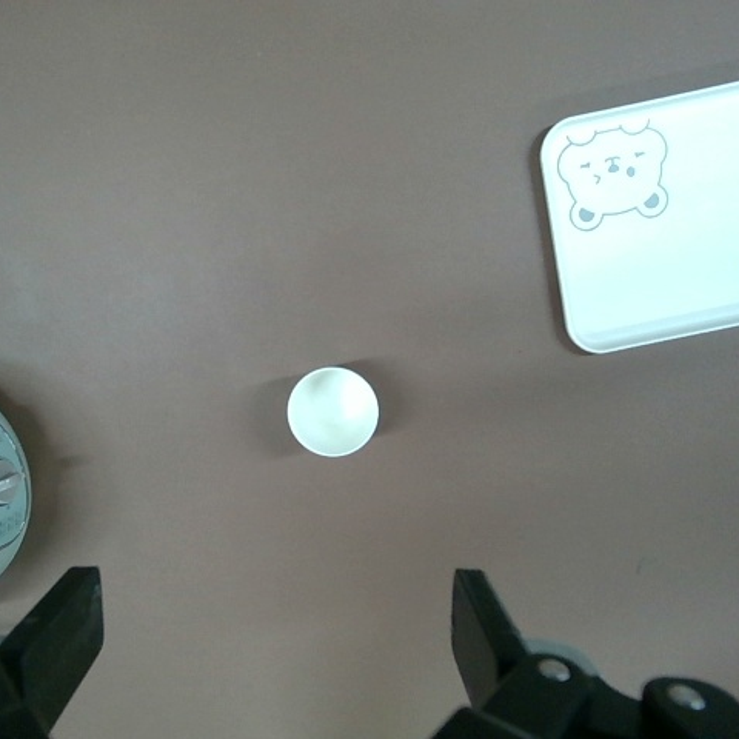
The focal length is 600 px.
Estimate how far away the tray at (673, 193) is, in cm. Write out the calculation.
Real span ≈ 22.1 cm
Edge pixels: (664, 99), (710, 330)
Span in pixels = √((710 − 664)² + (330 − 99)²) = 236 px
Distance = focal length × real span ÷ span in pixels = 600 × 22.1 ÷ 236 = 56.2 cm
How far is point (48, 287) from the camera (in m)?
0.580
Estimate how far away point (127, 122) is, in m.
0.560
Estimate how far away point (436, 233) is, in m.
0.568
